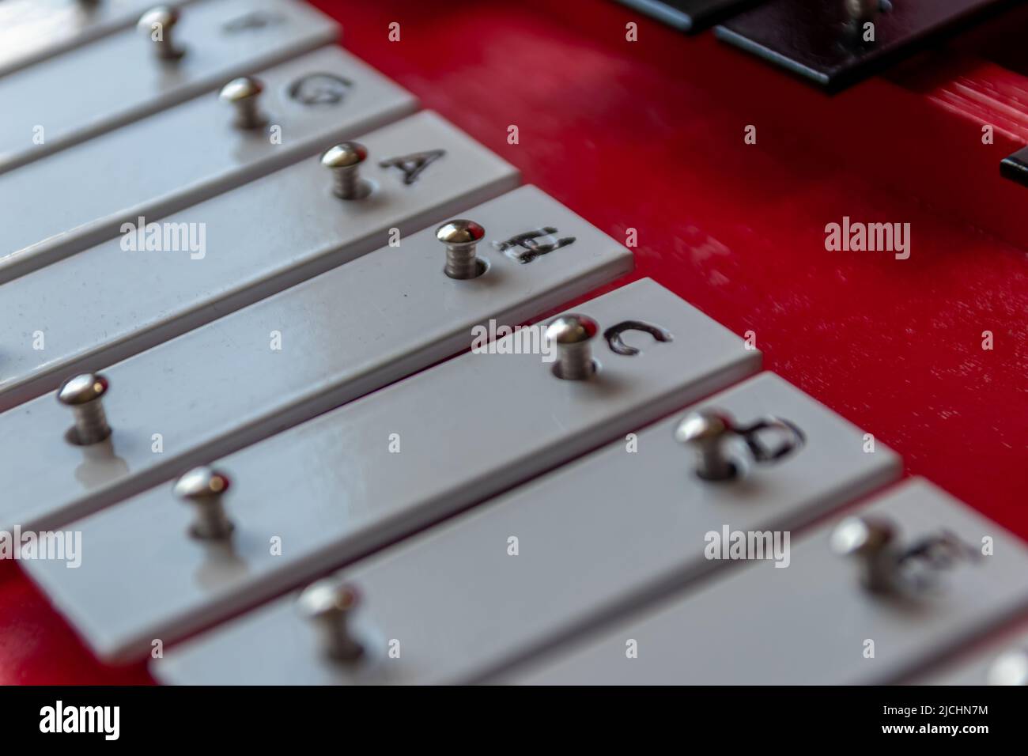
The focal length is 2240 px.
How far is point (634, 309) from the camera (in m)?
0.31
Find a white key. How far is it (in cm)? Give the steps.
Position in the image: (561, 553)
Opposite edges: (184, 682), (881, 447)
Size in the image = √((881 - 184)² + (682 - 447)²) = 736 px
True size ≈ 8.9 cm
Distance = focal length · true size / size in the image = 2240 · 8.9 / 736 = 27.1 cm
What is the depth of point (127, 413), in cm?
30.2
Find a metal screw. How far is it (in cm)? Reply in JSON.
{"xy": [332, 618], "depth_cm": 25.2}
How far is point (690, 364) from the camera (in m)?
0.30
